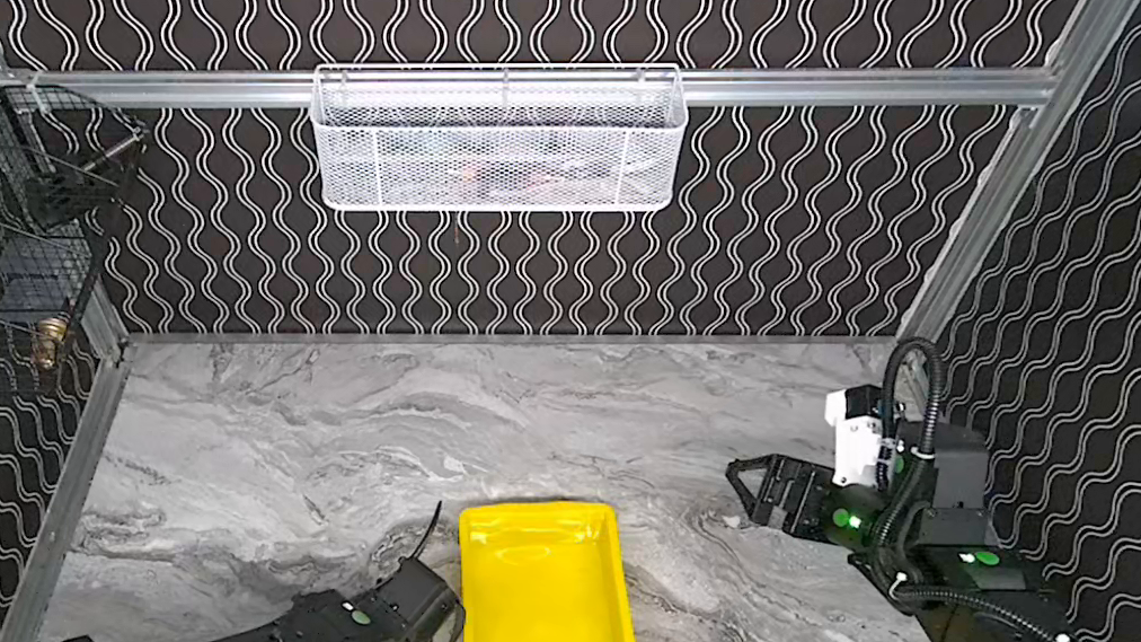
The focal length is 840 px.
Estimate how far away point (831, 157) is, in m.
1.050
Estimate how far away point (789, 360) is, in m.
1.207
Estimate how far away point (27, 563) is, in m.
1.050
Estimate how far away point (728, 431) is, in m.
1.133
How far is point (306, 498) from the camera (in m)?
1.061
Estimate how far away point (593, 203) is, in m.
0.934
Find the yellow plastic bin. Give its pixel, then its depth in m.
(548, 621), 0.935 m
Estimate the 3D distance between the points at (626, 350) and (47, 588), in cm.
82.2
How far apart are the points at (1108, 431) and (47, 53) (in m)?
1.212
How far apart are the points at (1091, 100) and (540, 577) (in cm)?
80.1
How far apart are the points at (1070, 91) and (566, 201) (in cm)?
57.7
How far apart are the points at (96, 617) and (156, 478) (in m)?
0.186
